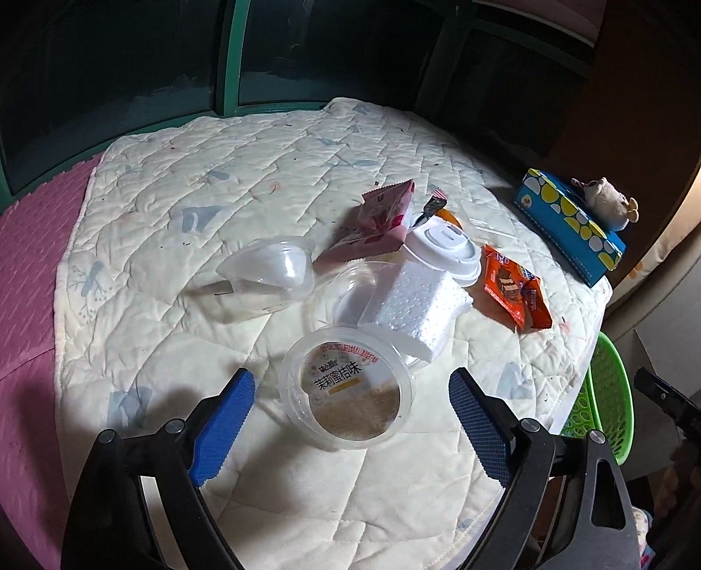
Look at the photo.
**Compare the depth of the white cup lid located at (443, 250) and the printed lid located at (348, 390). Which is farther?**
the white cup lid

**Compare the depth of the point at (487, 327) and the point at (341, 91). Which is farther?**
the point at (341, 91)

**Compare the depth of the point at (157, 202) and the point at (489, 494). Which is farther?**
the point at (157, 202)

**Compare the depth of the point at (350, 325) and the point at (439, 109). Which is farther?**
the point at (439, 109)

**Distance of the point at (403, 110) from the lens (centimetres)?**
70.2 centimeters

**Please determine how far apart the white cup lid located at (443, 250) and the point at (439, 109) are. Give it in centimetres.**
80.5 centimeters

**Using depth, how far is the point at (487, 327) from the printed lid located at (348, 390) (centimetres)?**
15.9 centimeters

